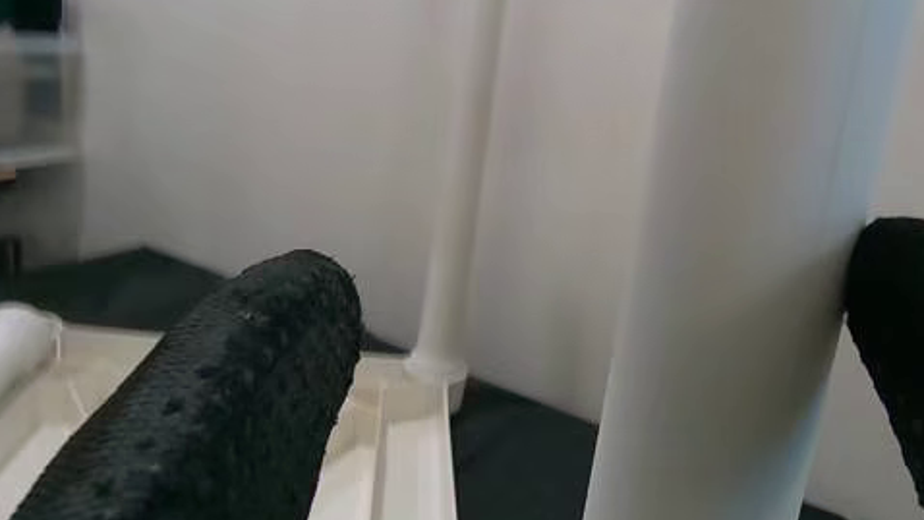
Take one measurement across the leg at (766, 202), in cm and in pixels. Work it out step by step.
True size ≈ 2.6 cm
Edges: (649, 182), (863, 220)
Size in pixels = √((863 - 649)² + (220 - 182)²) = 217 px
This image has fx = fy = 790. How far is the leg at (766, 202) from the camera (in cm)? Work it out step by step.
Depth = focal length × true size / size in pixels = 790 × 2.6 / 217 = 9.5 cm
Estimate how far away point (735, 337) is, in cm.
9.3
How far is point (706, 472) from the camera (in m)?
0.096
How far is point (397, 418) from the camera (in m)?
0.626
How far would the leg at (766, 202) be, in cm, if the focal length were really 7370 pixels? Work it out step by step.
Depth = focal length × true size / size in pixels = 7370 × 2.6 / 217 = 88.3 cm
